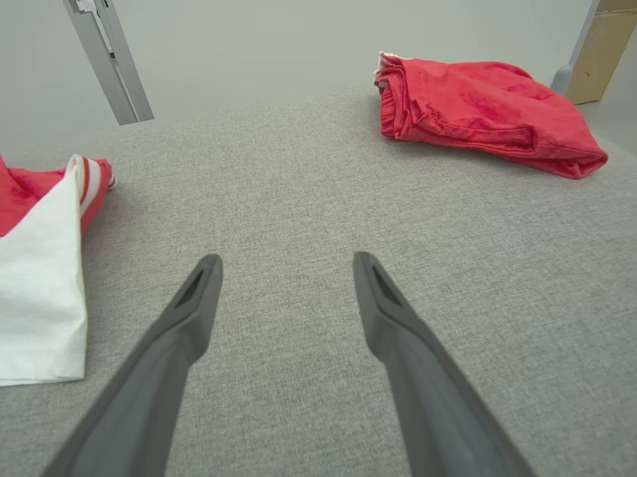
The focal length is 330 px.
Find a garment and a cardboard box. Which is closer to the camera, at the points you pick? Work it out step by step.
Garment: at (456, 105), depth: about 25.3 cm
Cardboard box: at (612, 25), depth: about 96.9 cm
Compare the depths: 25.3 < 96.9
Answer: garment
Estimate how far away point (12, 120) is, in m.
0.65
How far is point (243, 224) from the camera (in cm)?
22.1
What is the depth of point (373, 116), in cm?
32.3
